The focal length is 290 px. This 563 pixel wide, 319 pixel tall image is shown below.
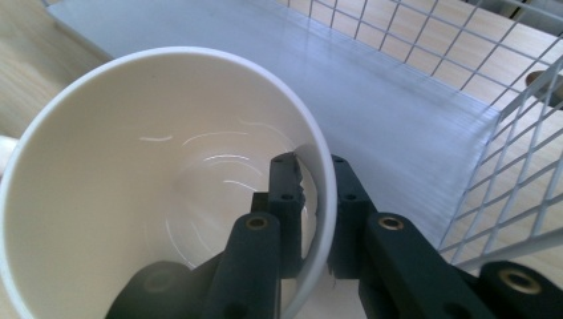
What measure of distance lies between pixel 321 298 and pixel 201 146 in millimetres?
113

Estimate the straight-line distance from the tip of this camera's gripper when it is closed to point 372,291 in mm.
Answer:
50

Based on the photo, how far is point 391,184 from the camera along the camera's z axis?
0.619 feet

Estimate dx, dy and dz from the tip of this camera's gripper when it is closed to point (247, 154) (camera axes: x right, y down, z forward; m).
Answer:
(-0.029, -0.011, 0.061)

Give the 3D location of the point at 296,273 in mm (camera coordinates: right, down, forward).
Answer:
(4, 31, 78)

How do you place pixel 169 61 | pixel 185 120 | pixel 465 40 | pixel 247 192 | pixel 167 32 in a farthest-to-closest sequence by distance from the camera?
pixel 465 40 → pixel 167 32 → pixel 247 192 → pixel 185 120 → pixel 169 61

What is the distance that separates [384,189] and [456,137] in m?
0.075

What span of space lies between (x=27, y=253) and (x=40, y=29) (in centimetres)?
29.1

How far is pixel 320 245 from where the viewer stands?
0.252 feet

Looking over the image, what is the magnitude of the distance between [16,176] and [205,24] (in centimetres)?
22.6

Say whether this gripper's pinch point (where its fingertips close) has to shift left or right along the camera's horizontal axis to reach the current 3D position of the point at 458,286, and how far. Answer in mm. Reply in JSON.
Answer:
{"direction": "right", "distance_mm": 23}

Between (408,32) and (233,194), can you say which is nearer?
(233,194)

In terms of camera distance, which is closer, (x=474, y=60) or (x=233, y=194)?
(x=233, y=194)

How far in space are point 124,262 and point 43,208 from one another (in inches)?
1.97

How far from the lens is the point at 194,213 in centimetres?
17.1

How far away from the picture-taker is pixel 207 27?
0.268 m

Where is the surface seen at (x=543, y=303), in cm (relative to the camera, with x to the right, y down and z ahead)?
(4.6, 2.5, 5.0)

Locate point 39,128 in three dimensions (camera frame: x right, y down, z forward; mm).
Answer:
(-77, -10, 92)

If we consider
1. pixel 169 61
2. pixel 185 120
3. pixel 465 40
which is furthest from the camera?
pixel 465 40

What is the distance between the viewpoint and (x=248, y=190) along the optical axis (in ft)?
0.572

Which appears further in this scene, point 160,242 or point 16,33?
point 16,33

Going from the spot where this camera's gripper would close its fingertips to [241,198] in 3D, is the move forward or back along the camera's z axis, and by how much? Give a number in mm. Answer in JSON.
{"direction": "forward", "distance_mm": 61}

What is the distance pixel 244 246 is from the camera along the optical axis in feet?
0.210

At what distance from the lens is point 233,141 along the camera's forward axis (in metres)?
0.169

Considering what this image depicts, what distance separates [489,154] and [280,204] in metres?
0.196

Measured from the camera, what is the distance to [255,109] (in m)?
0.134

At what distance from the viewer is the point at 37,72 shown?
0.249 m
